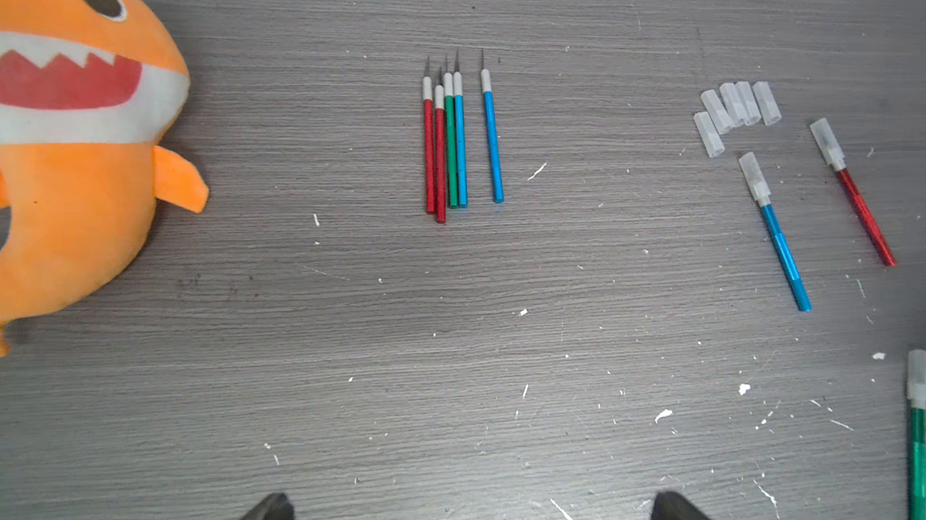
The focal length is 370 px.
L/R of the orange plush shark w.r.t. gripper: left
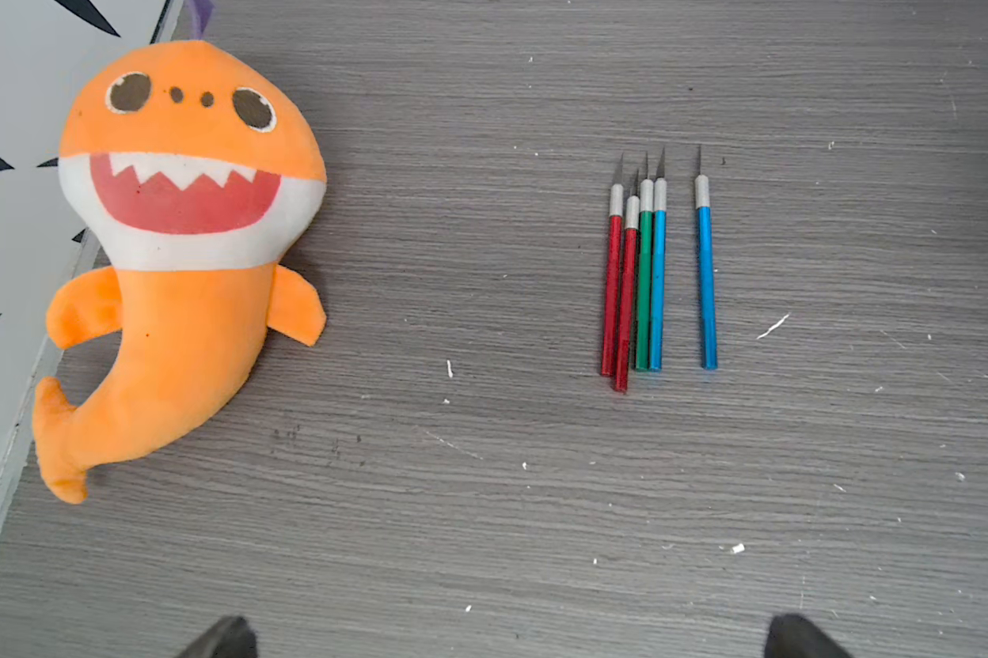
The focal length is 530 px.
L/R of the orange plush shark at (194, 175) w.r.t. gripper: left
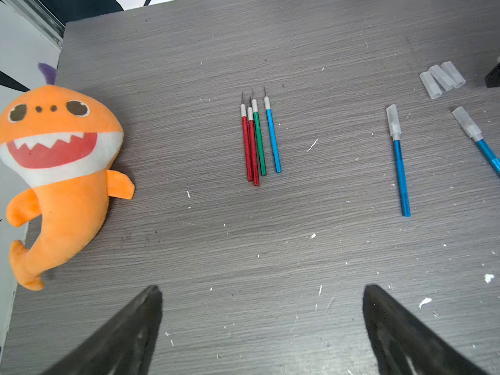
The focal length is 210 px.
L/R of the cap at (472, 130) w.r.t. gripper: right
